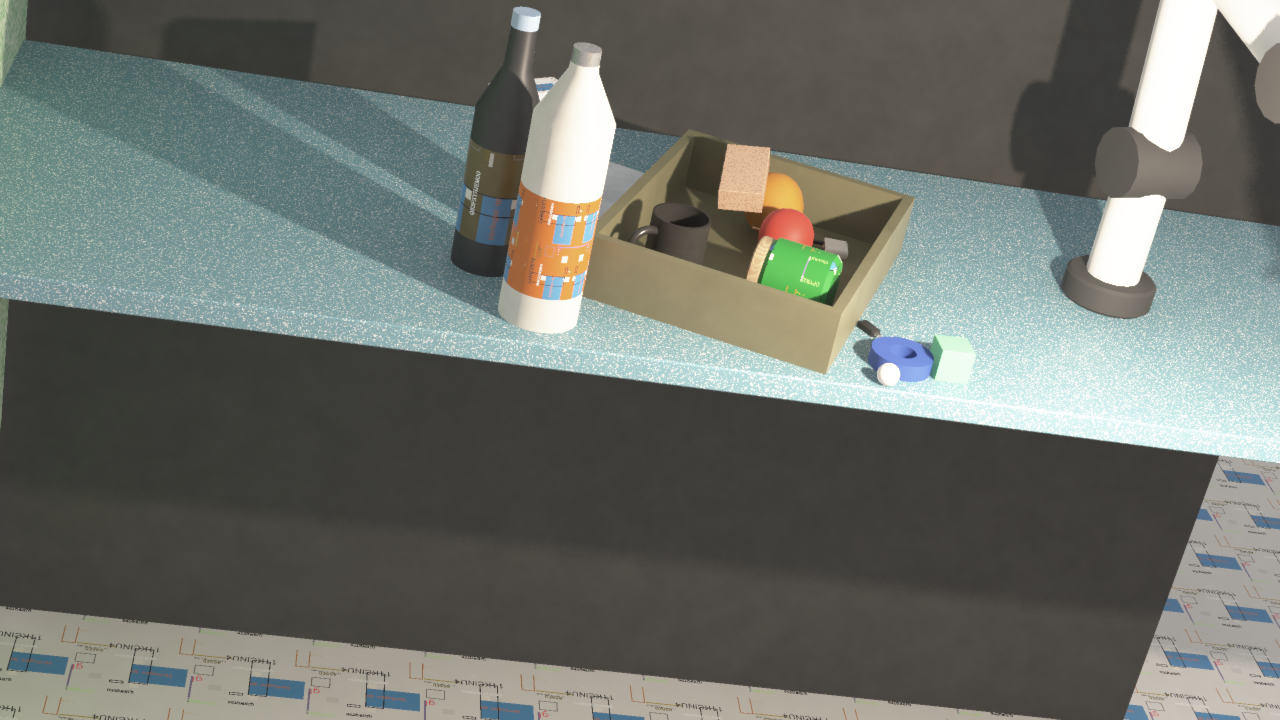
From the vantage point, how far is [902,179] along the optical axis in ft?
9.615

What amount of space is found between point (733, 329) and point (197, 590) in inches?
49.21

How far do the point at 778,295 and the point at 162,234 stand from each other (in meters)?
0.676

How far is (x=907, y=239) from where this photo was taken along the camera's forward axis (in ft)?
9.008

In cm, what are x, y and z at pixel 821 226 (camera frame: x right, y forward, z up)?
(22.9, 271.4, 16.8)

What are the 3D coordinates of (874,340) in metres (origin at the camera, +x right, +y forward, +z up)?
(0.263, 2.416, 0.022)

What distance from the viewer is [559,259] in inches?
89.71

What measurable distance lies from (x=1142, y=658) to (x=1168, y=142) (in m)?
1.192

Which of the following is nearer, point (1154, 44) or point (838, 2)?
point (1154, 44)

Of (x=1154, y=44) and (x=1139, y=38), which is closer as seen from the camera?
(x=1154, y=44)

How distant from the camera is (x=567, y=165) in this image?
2.228 metres

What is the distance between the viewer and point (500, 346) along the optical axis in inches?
90.17

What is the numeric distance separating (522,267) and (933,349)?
0.478 m

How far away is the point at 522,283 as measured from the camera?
229.8 cm

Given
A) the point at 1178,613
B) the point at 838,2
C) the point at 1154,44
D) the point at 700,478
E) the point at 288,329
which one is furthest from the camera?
the point at 1178,613

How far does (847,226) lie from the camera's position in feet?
8.868

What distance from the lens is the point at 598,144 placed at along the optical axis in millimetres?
2228

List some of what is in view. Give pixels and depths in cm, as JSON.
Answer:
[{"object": "plug", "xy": [833, 247], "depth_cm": 263.5}, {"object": "jar", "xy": [796, 269], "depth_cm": 240.8}]
